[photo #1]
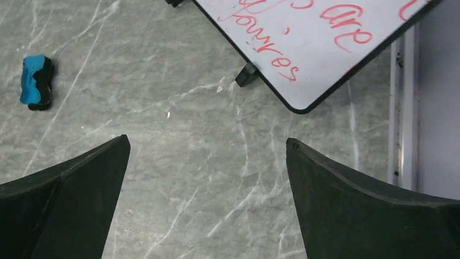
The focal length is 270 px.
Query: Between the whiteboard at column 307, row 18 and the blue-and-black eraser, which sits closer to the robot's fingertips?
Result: the whiteboard
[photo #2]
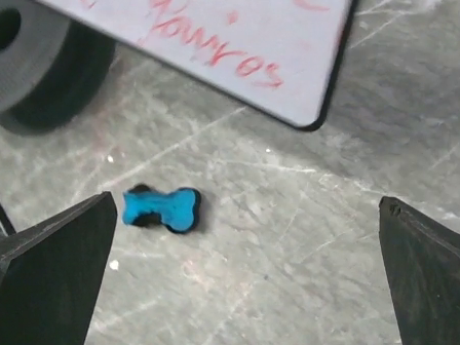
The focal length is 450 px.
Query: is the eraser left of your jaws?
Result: yes
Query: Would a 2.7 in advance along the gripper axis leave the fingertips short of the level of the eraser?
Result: yes
